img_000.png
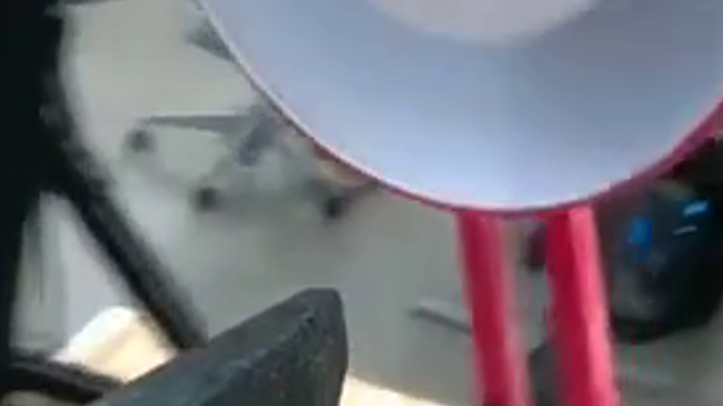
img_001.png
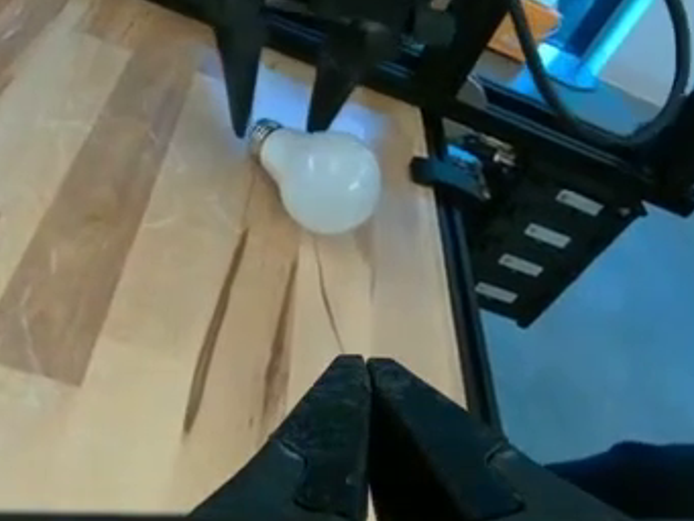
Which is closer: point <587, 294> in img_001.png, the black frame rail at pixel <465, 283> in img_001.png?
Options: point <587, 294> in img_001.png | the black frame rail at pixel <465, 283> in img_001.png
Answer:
the black frame rail at pixel <465, 283> in img_001.png
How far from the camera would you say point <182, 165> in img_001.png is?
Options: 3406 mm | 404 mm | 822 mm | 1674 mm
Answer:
404 mm
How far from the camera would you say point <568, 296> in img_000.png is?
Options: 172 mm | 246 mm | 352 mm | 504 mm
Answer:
172 mm
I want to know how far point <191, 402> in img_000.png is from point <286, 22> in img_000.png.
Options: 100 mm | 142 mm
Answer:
100 mm
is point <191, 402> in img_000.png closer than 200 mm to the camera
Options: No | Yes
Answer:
Yes
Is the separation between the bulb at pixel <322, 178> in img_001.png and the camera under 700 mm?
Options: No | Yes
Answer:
Yes
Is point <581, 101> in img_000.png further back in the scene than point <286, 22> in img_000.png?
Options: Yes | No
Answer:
No
